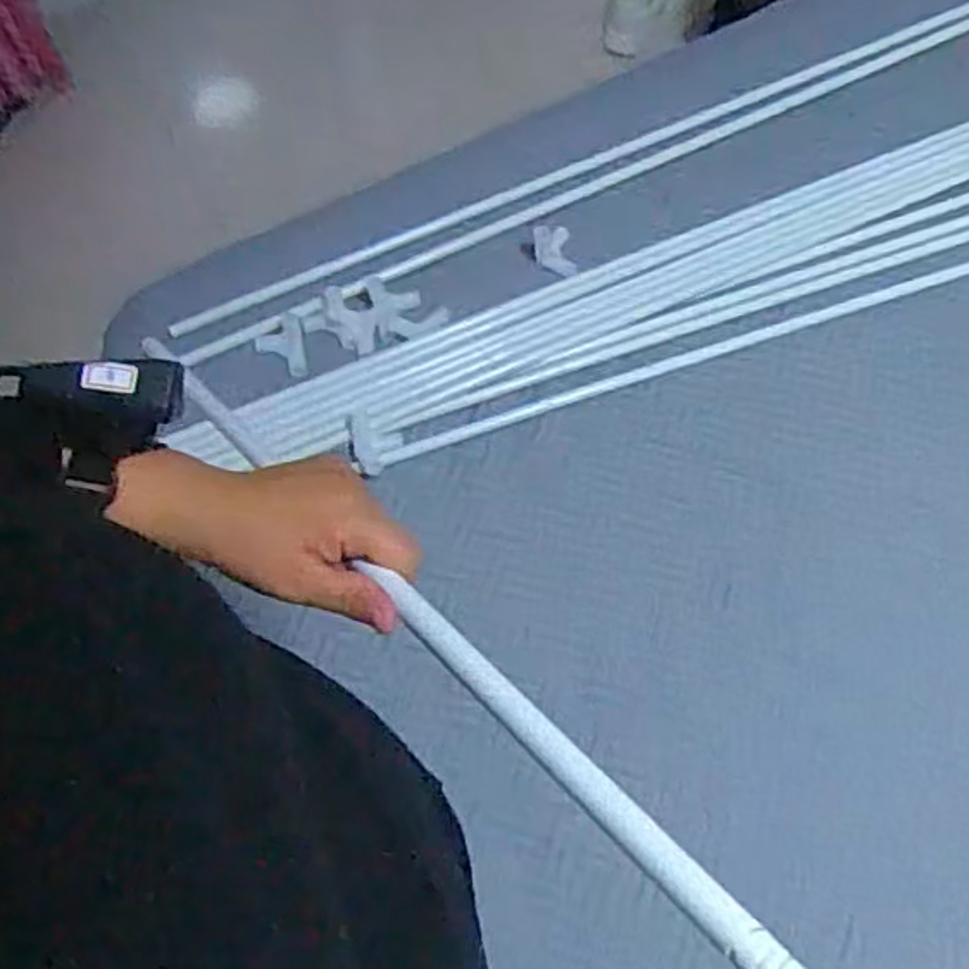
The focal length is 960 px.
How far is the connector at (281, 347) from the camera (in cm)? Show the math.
Edge pixels: (293, 314), (293, 377)
Actual span ≈ 7.3 cm
Span in pixels = 377 − 314 = 63 px
Distance = focal length × actual span / span in pixels = 960 × 7.3 / 63 = 111.2 cm
